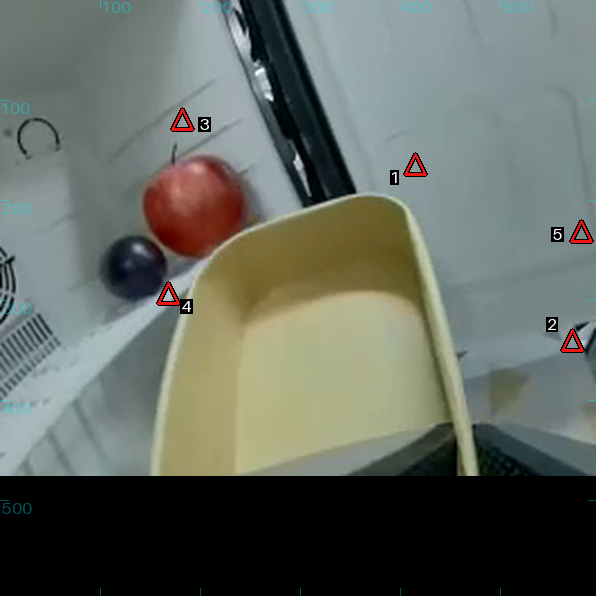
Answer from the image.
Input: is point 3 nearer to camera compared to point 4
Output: No
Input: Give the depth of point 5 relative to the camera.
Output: 21.7 centimeters
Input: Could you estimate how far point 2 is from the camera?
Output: 25.8 centimeters
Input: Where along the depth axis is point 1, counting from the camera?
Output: 26.4 centimeters
